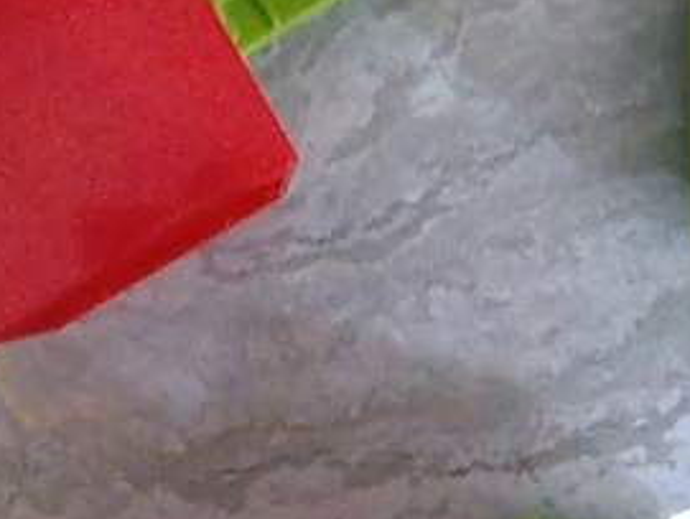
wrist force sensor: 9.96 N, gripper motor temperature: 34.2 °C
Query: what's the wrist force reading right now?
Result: 9.96 N
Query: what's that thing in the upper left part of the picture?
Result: a smooth red block-like object
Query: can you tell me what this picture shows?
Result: a close-up of a red block-like object and part of a bright green piece on a grey, stone-patterned surface.
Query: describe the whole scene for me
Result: most of the view is a mottled grey surface with darker, vein-like streaks running across it. a smooth red object with straight edges comes in from the left, and a bit of something bright green shows behind it at the top. the image is a little blurry, and the right edge is darker near the top.
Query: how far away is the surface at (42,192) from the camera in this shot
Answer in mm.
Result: Roughly 83 millimetres
